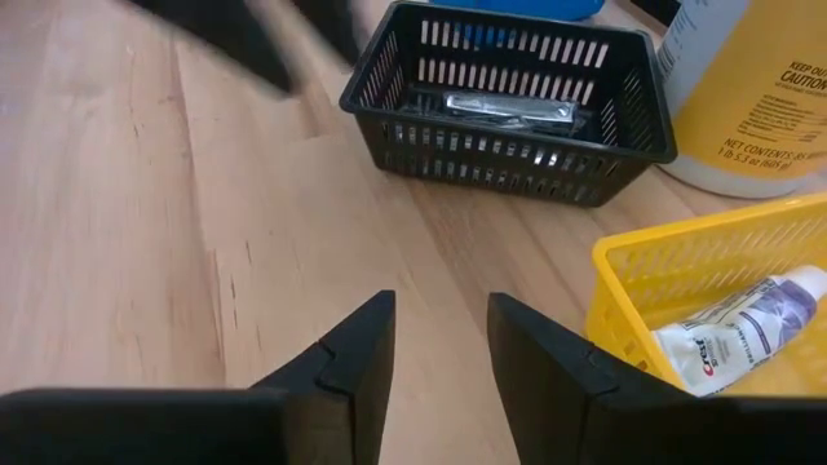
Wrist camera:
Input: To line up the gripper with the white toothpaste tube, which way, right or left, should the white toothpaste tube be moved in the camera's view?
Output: left
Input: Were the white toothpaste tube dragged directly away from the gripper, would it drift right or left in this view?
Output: right
